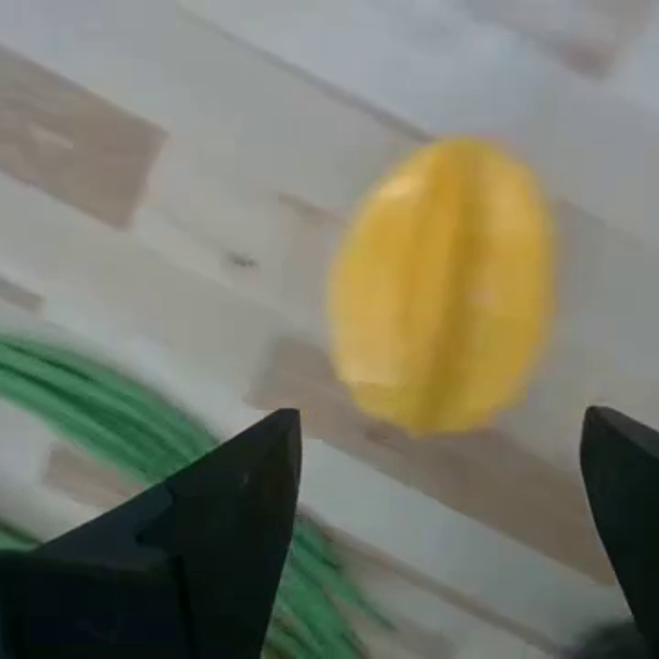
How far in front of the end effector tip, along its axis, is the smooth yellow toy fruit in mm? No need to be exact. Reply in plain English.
The smooth yellow toy fruit is 79 millimetres ahead.

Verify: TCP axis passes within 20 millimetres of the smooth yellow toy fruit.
yep

